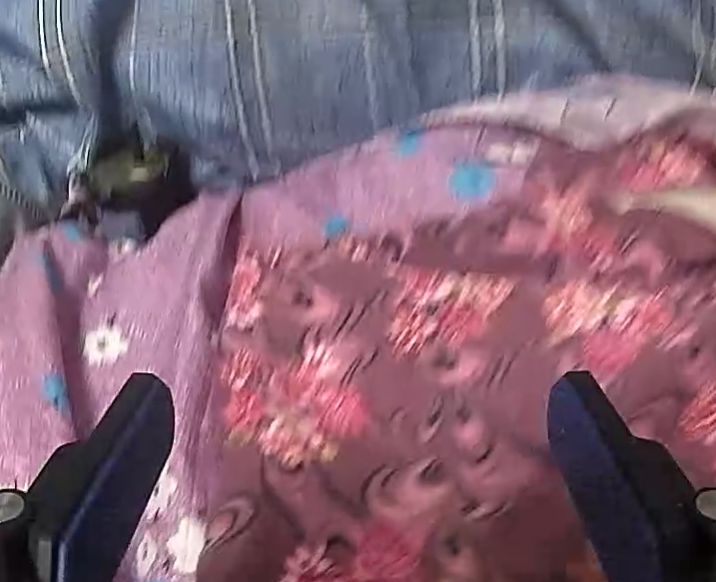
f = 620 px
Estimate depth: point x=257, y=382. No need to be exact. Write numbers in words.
Nine inches.
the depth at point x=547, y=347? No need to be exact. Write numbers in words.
Nine inches.
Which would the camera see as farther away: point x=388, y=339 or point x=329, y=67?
Point x=329, y=67.
